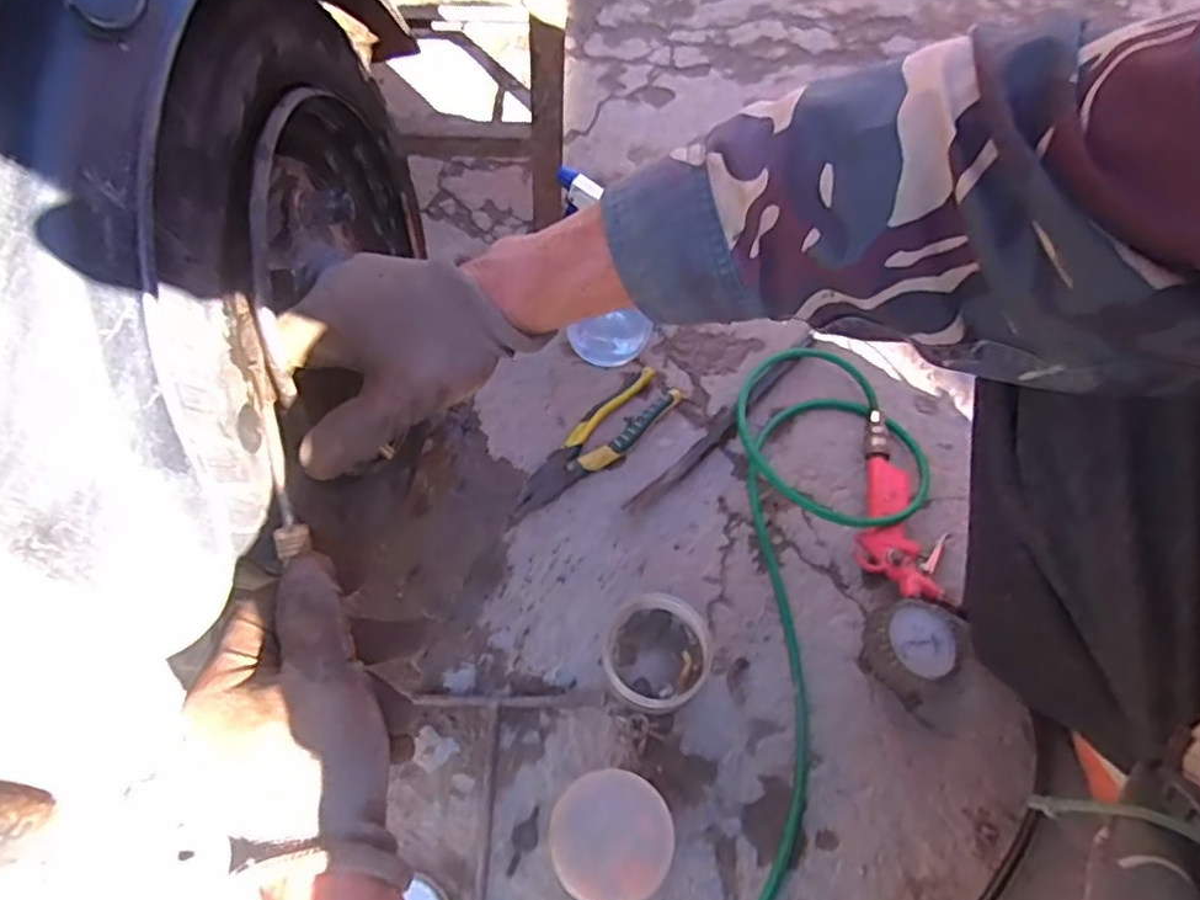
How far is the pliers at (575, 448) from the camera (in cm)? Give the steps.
Edges: (513, 518), (658, 374)
Actual size parallel to the image plane ≈ 19.0 cm
Apparent size = √((658 − 513)² + (518 − 374)²) = 204 px
Focal length ≈ 730 px
Distance = focal length × actual size ÷ apparent size = 730 × 19.0 ÷ 204 = 68.0 cm
